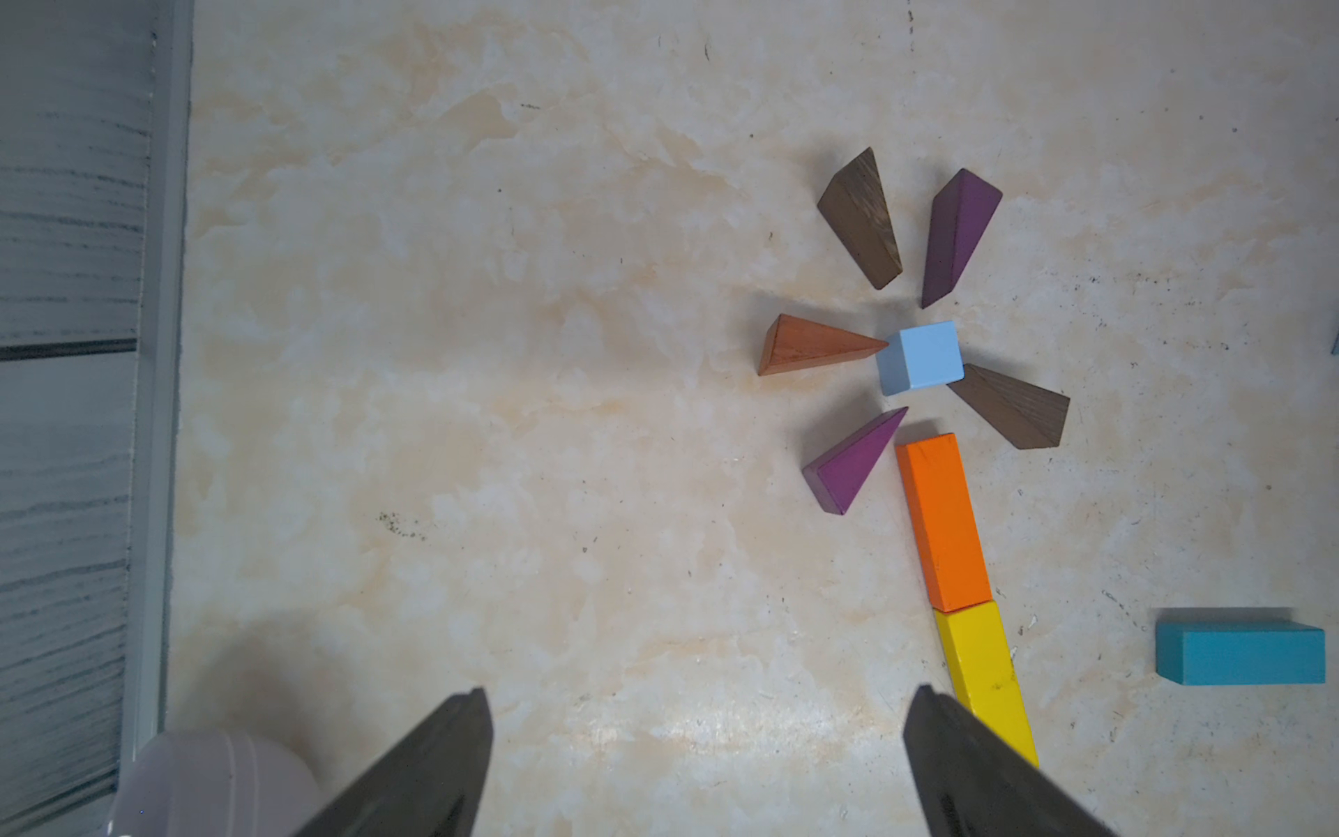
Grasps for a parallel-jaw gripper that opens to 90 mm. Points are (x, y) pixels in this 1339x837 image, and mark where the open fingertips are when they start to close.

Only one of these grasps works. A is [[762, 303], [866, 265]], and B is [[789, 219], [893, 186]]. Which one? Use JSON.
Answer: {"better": "B", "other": "finger_hits_object"}

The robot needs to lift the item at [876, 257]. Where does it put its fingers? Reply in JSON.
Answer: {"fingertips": [[808, 251], [901, 215]]}

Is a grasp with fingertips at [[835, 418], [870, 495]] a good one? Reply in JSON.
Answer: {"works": true}

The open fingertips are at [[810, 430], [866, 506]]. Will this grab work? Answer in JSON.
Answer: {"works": true}

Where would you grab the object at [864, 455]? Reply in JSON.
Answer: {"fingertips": [[817, 427], [876, 474]]}

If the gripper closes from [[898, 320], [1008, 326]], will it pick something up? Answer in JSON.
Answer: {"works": false, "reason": "slips"}

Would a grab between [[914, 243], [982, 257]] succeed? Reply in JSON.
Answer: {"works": true}

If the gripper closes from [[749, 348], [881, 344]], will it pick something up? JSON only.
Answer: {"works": false, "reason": "blocked"}

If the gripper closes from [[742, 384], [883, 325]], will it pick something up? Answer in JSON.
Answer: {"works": false, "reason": "blocked"}

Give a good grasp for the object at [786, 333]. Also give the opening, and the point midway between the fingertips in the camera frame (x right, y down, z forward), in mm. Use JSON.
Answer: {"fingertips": [[808, 310], [820, 386]], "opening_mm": 40, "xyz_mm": [71, -49, 259]}

